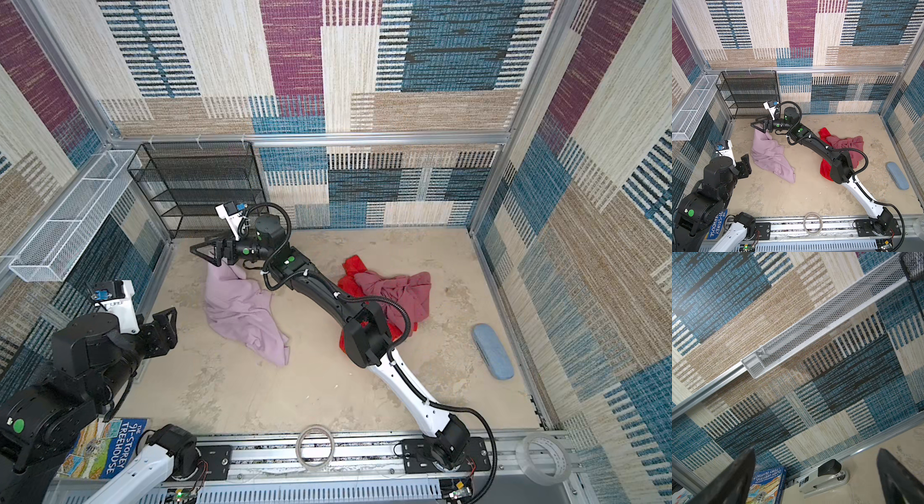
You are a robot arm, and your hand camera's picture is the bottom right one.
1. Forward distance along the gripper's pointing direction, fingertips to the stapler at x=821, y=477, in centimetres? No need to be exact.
17 centimetres ahead.
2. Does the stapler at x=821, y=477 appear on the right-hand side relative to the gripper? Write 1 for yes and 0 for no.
1
